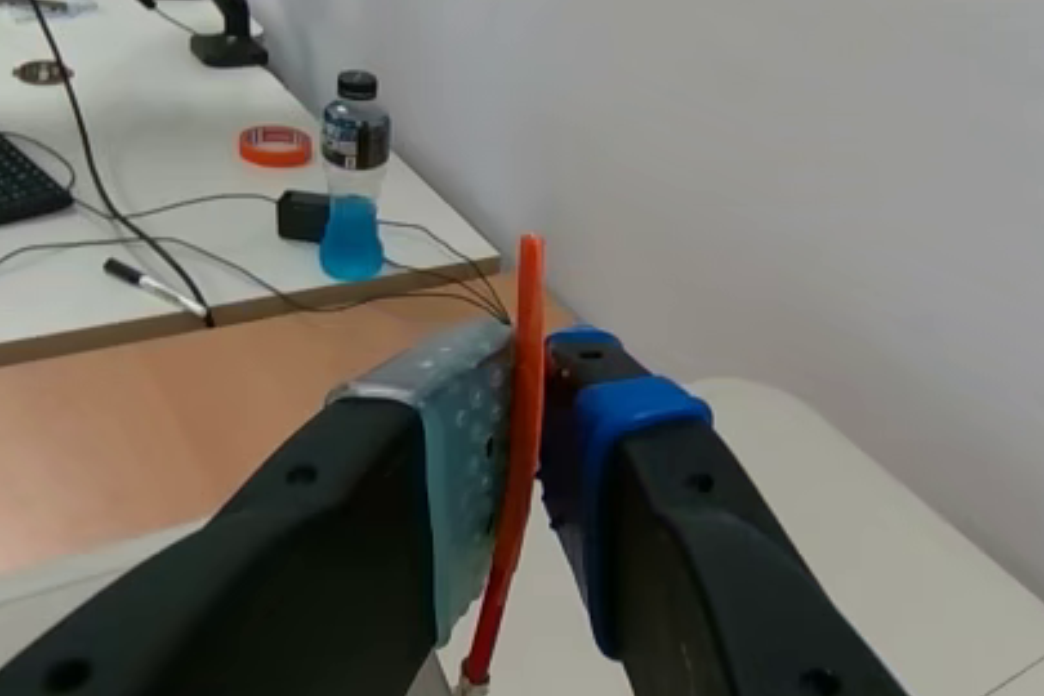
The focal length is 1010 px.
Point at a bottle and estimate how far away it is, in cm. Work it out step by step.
Position in the image: (351, 122)
Endpoints: (354, 279), (358, 73)
Span in the image = sqrt((358 - 354)**2 + (279 - 73)**2) = 206 px
Actual span ~ 22.6 cm
Distance from the camera = focal length * actual span / span in the image = 1010 * 22.6 / 206 = 110.8 cm
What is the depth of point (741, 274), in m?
0.908
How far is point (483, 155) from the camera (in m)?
1.220
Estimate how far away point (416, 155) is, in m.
1.359
